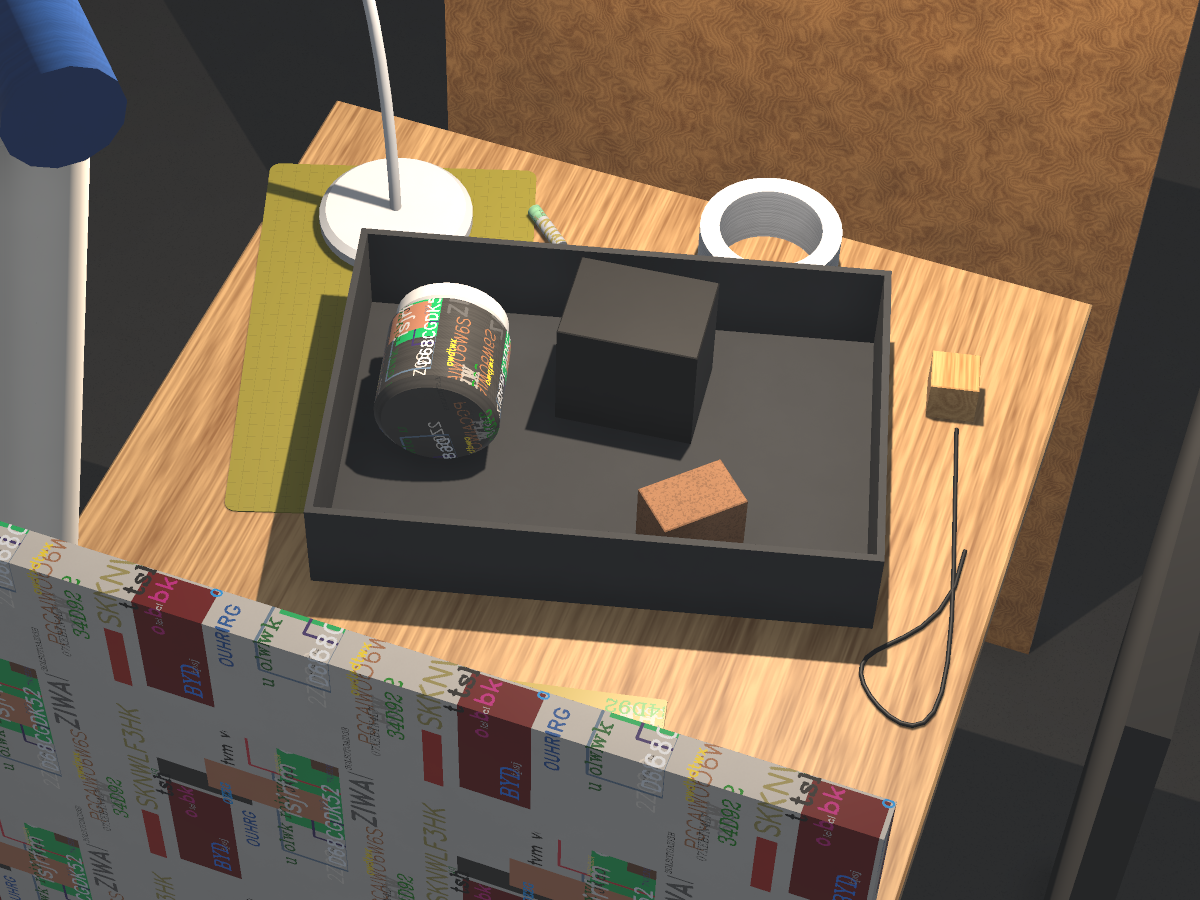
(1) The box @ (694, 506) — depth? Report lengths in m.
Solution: 1.76 meters
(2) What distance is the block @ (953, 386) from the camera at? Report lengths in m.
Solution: 1.86 meters
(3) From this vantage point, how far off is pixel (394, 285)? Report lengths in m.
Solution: 1.92 meters
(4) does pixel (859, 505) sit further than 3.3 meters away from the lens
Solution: no
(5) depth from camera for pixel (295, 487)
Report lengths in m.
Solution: 1.83 meters
